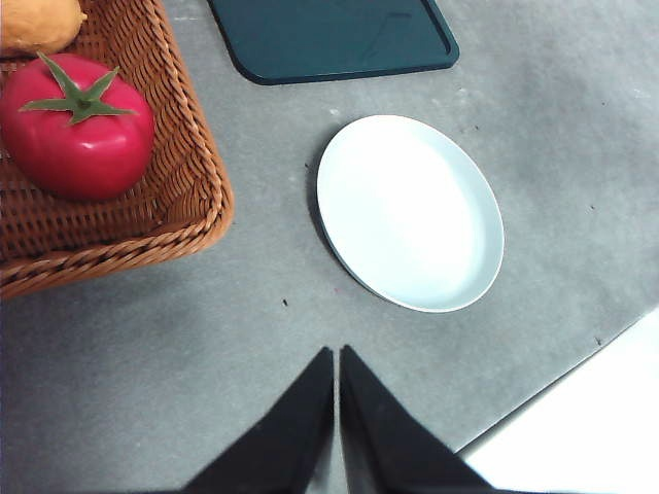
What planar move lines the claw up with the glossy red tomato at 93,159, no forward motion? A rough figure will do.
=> 5 in to the left, then 1 in up.
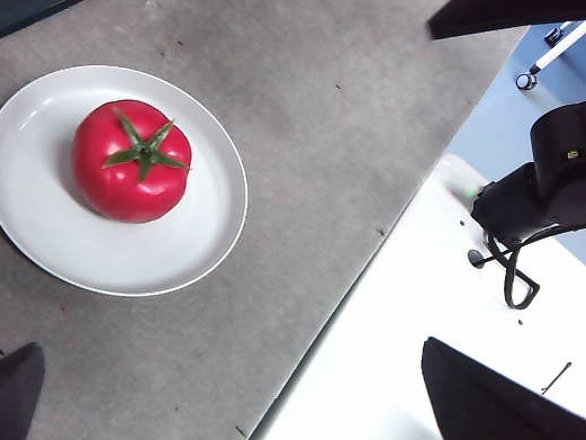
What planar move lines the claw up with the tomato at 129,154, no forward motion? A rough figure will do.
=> 3 in to the left, then 0 in up.
